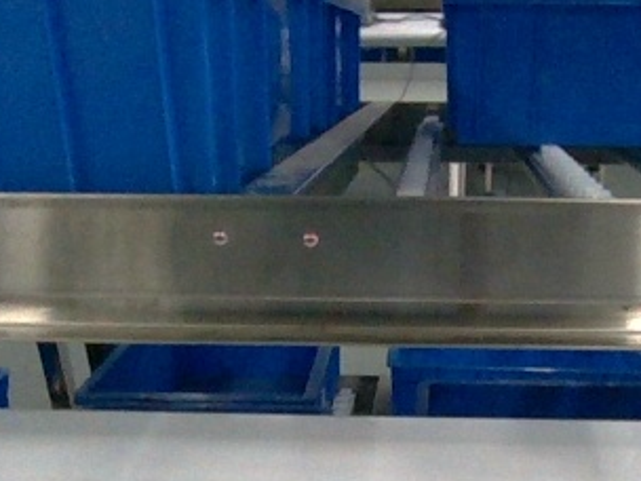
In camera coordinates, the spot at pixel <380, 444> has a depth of 592 millimeters.
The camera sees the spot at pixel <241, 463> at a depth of 583 millimeters.
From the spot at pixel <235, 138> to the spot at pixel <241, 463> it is 220 millimeters.
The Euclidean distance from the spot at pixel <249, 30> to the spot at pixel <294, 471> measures 308 millimeters.
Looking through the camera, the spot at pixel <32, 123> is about 565 millimeters away.
